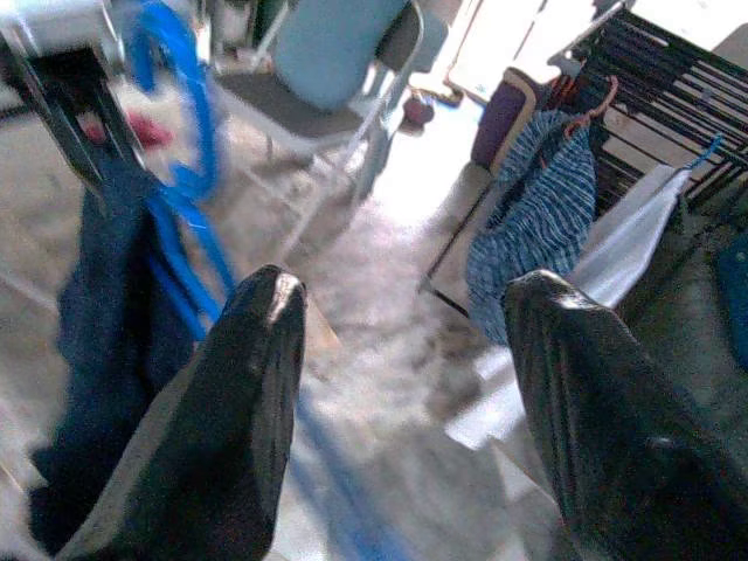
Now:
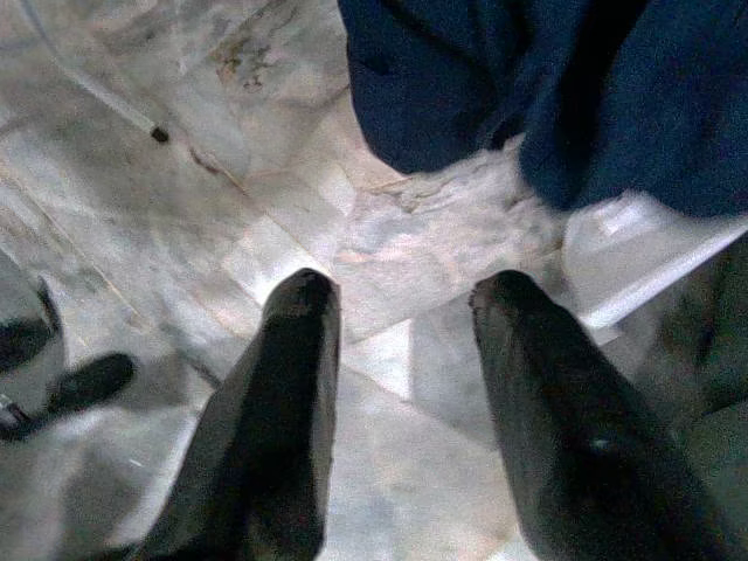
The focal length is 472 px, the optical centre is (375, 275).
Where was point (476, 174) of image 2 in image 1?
[384, 340]
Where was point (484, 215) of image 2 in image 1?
[393, 377]
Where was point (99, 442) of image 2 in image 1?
out of view
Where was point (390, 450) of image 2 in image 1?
out of view
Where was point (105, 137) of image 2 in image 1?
[33, 332]
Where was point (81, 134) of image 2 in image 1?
[9, 332]
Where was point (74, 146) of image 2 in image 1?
[0, 343]
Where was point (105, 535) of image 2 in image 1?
out of view
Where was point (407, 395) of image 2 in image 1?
out of view
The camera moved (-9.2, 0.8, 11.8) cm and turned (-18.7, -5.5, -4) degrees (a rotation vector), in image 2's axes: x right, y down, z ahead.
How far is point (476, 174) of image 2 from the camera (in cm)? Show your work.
Same point in image 1: (384, 340)
Lens distortion: small
Corrected for the turn = (384, 340) rotated by (18.7, 5.5, 4) degrees = (431, 186)
Shift in x = 431 - 476 = -45 px
Pixels from centre = 431 - 375 = 56 px
Depth = (focal length * move right - pixels from centre * move ahead) / shift = (472 * (-9.2) - 56 * 11.8) / (-45) = (-4342.4 - 660.8) / (-45) = -5003.2 / (-45) = 111.2 cm
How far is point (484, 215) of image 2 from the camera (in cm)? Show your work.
Same point in image 1: (393, 377)
Lens distortion: small
Corrected for the turn = (393, 377) rotated by (18.7, 5.5, 4) degrees = (437, 224)
Shift in x = 437 - 484 = -47 px
Pixels from centre = 437 - 375 = 62 px
Depth = (focal length * move right - pixels from centre * move ahead) / shift = (472 * (-9.2) - 62 * 11.8) / (-47) = (-4342.4 - 731.6) / (-47) = -5074 / (-47) = 108.0 cm
